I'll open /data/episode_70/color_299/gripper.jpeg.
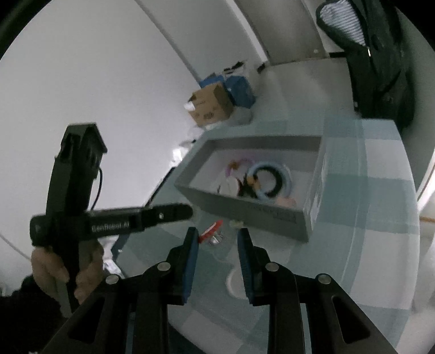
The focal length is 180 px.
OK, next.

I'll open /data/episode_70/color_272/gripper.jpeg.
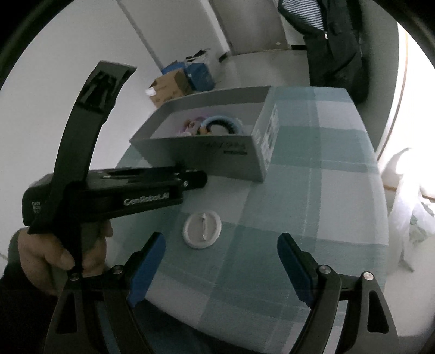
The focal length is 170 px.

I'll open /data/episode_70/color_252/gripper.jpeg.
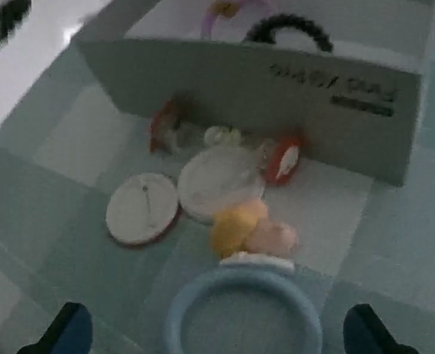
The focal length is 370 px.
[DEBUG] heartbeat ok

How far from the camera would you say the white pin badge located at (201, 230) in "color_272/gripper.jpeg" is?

I'd say 0.164 m.

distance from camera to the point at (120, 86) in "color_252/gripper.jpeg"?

Its depth is about 0.207 m.

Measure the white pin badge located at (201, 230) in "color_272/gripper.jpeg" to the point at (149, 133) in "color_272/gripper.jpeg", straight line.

Roughly 0.174 m.

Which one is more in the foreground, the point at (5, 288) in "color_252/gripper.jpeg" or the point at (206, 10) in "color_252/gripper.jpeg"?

It looks like the point at (5, 288) in "color_252/gripper.jpeg" is nearer.

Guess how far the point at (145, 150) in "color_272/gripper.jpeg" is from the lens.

0.206 m, roughly.

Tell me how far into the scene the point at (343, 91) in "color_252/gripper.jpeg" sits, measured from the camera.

I'd estimate 0.124 m.

